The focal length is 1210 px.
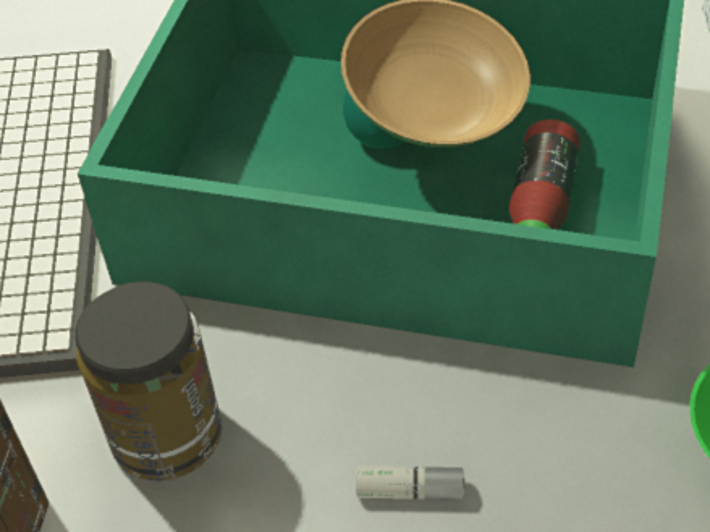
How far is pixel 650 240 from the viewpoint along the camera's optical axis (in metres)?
0.78

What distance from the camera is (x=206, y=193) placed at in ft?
2.73

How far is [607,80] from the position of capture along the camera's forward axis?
3.410 ft

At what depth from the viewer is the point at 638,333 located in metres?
0.83

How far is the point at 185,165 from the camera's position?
3.342ft

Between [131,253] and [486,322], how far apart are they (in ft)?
0.88

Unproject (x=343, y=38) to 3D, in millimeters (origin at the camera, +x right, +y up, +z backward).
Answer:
(-10, 203, -1076)

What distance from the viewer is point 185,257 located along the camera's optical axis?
892mm

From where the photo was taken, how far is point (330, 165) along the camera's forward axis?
39.75 inches

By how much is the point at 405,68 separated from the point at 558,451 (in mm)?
343

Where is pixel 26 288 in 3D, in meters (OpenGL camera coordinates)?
(-0.249, -0.017, -0.923)

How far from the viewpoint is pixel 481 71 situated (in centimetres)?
98.0

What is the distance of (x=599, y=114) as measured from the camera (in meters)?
1.03

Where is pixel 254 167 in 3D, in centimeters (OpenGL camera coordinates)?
(-8.4, 8.3, -101.3)
